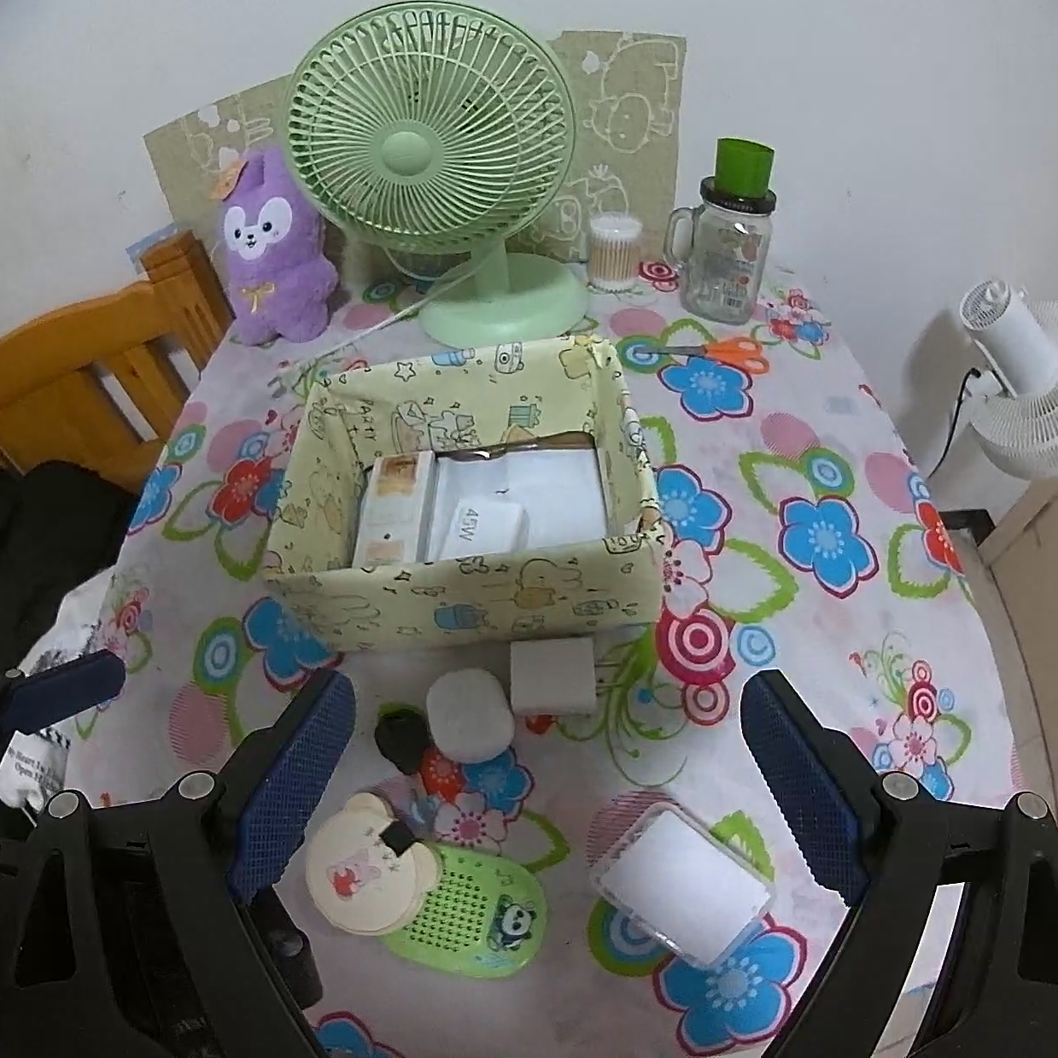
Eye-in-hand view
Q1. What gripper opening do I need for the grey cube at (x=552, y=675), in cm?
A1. I'd say 4.6 cm.

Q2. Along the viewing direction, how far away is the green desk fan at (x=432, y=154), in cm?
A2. That's 27.3 cm.

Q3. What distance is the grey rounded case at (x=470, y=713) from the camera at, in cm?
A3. About 27.0 cm from the camera.

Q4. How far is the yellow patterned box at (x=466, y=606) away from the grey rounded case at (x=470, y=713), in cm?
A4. 6.2 cm

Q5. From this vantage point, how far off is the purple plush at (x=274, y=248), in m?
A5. The camera is 0.424 m from the purple plush at (x=274, y=248).

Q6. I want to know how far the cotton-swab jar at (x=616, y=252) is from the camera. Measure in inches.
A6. 18.9 in.

